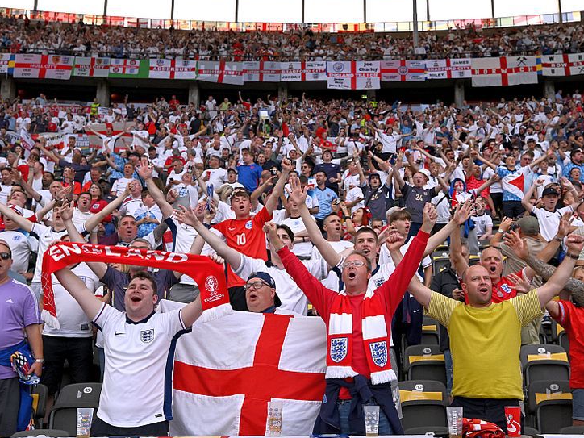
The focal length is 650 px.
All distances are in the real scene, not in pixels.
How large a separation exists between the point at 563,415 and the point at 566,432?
0.69 m

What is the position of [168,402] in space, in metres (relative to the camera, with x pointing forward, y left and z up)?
(4.48, 0.82, -1.23)

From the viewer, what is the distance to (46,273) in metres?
4.77

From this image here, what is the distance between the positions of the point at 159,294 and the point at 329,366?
8.98 ft

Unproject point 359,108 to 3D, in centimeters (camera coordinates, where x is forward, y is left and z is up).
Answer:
(2349, -249, 406)

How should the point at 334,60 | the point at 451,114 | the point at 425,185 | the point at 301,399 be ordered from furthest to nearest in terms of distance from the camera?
1. the point at 334,60
2. the point at 451,114
3. the point at 425,185
4. the point at 301,399

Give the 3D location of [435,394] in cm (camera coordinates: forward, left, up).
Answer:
(527, -118, -144)

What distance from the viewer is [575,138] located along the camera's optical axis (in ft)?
46.3

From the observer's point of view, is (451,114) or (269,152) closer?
(269,152)

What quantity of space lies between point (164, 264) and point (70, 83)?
28622mm

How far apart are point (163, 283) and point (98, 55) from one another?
24528mm

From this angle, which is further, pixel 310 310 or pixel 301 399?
pixel 310 310

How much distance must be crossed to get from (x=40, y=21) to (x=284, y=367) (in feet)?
108

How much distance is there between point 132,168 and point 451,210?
511 cm

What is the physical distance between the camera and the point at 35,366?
511 centimetres

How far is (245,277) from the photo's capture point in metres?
5.83

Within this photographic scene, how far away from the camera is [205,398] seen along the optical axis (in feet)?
15.4

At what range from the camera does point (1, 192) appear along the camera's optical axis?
1045cm

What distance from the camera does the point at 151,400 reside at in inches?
172

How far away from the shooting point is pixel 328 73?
28114 millimetres

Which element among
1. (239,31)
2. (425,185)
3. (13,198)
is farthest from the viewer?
(239,31)

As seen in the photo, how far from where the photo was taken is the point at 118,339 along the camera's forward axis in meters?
4.55

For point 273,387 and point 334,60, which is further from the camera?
point 334,60
